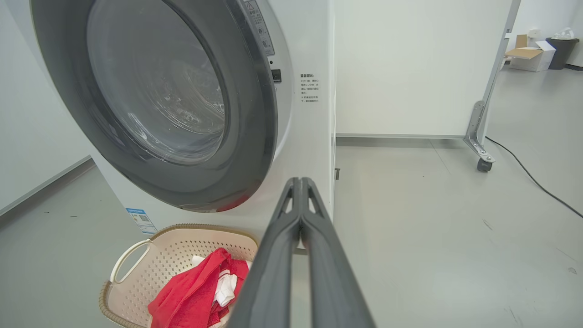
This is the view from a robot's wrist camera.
the spot at pixel (331, 24) depth = 32.0 centimeters.
measured depth of the spot at pixel (374, 224) = 68.5 centimeters.
the spot at pixel (369, 194) depth (from camera) = 80.8 centimeters.
the spot at pixel (161, 267) depth value = 53.6 centimeters.
spatial distance the spot at pixel (186, 87) to the spot at pixel (331, 24) = 29.1 centimeters.
camera-to-spot at pixel (390, 283) distance = 52.7 centimeters.
the spot at pixel (186, 87) z-depth = 43.4 centimeters.
